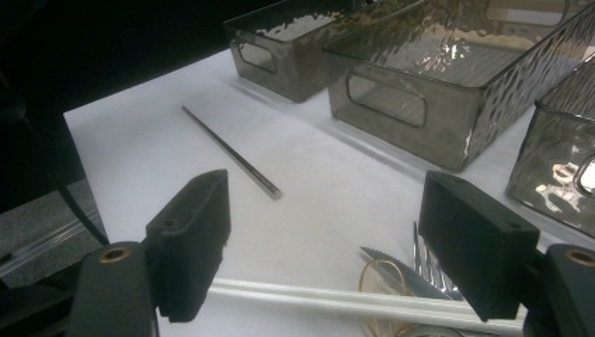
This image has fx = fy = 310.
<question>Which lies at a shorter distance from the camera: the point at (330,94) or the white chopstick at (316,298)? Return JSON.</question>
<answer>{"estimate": "white chopstick at (316,298)"}</answer>
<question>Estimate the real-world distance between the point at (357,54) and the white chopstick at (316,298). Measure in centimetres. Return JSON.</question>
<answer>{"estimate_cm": 25.0}</answer>
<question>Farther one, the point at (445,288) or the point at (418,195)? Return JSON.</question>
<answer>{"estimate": "point at (418,195)"}</answer>
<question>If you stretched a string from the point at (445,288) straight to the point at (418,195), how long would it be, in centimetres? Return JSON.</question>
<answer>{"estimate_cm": 7.7}</answer>
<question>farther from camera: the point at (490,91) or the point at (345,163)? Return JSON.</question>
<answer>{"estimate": "point at (345,163)"}</answer>
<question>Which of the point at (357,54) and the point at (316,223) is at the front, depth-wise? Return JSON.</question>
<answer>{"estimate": "point at (316,223)"}</answer>
